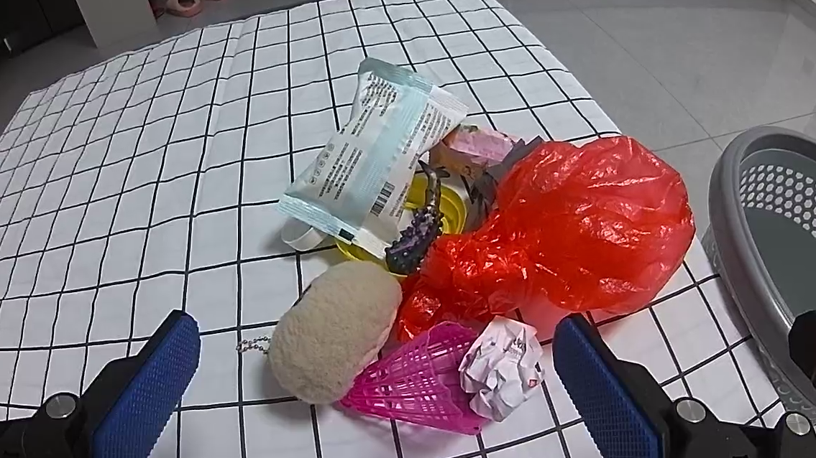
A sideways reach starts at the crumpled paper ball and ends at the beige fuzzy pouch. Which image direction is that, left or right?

left

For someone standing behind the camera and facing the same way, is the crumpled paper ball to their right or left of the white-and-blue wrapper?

right

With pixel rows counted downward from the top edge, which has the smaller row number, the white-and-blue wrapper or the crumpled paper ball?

the white-and-blue wrapper

